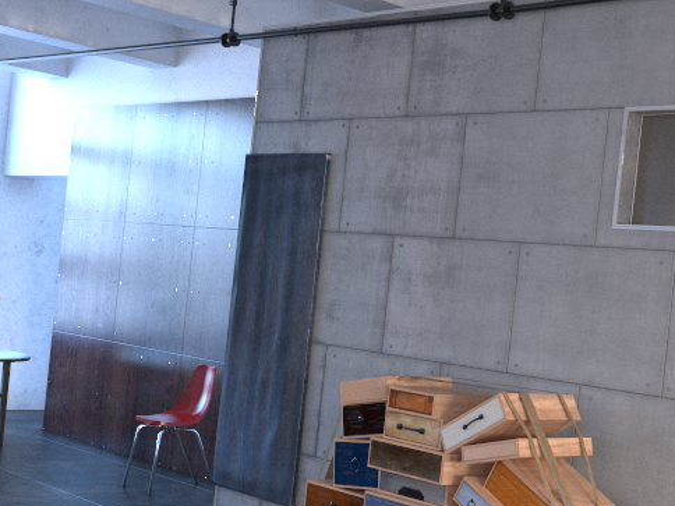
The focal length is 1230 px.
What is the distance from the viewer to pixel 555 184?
633 centimetres

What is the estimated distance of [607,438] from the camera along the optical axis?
5.90 m

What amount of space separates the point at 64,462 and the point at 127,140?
3.01m

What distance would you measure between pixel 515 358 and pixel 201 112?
5.15 meters

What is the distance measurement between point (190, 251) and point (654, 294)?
5.67 metres

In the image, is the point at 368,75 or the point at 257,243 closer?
the point at 368,75

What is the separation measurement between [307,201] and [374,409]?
199 centimetres

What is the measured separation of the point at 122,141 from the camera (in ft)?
38.6

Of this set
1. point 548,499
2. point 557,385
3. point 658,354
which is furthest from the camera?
point 557,385

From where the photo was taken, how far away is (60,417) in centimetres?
1217

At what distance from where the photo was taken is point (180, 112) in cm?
1105

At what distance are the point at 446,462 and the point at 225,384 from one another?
2934 millimetres

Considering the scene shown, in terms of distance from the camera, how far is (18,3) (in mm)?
10300

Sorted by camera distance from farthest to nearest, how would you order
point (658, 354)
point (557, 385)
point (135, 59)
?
1. point (135, 59)
2. point (557, 385)
3. point (658, 354)

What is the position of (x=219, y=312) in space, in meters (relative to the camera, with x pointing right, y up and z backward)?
(-0.95, -0.50, -10.31)

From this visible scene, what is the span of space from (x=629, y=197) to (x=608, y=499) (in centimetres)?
151

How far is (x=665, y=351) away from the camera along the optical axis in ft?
18.7

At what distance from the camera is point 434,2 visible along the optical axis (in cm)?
794

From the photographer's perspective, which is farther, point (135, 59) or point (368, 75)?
point (135, 59)

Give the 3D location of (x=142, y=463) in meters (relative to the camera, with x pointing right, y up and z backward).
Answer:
(-1.66, -1.82, -10.85)

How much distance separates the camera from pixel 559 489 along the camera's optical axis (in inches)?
210

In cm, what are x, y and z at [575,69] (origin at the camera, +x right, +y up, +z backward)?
(122, 95, -631)

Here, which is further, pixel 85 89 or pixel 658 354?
pixel 85 89
